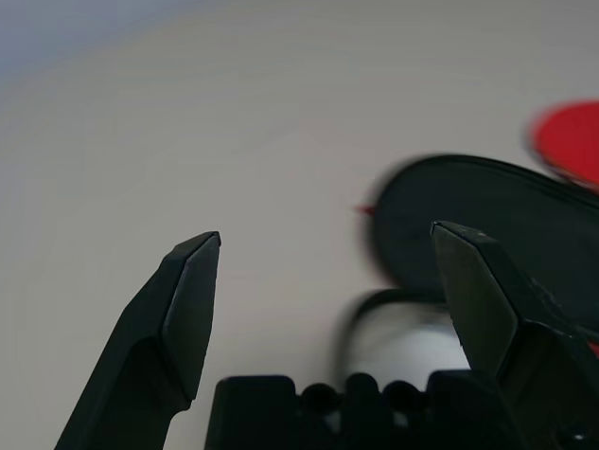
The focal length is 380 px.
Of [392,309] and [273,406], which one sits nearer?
[273,406]

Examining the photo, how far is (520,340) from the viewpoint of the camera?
0.244 feet

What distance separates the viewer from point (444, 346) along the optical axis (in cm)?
25.3

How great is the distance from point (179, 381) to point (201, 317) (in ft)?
0.07

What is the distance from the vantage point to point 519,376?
7.7 cm

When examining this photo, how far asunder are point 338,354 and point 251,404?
0.21 metres

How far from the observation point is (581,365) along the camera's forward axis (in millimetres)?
64

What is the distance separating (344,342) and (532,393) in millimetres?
193

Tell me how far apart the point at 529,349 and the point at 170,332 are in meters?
0.07

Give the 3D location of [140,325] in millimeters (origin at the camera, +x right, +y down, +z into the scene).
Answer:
(-33, 21, 77)

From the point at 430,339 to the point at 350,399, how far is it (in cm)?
21.7

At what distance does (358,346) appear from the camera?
258mm

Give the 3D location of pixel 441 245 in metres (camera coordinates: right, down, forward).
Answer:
(0.045, 0.007, 0.117)

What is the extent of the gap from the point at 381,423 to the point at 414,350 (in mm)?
213

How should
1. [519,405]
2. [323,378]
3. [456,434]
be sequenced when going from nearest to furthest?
[456,434] < [519,405] < [323,378]

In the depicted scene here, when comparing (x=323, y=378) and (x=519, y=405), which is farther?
(x=323, y=378)

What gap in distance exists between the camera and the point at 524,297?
3.09 inches

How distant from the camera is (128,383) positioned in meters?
0.07

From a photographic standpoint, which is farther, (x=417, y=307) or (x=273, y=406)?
(x=417, y=307)

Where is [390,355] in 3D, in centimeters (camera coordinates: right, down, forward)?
(6.1, 8.8, 25.2)

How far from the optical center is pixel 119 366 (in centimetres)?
6.8

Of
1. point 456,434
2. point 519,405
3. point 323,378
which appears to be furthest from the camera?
point 323,378

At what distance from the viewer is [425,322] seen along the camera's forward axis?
266 mm
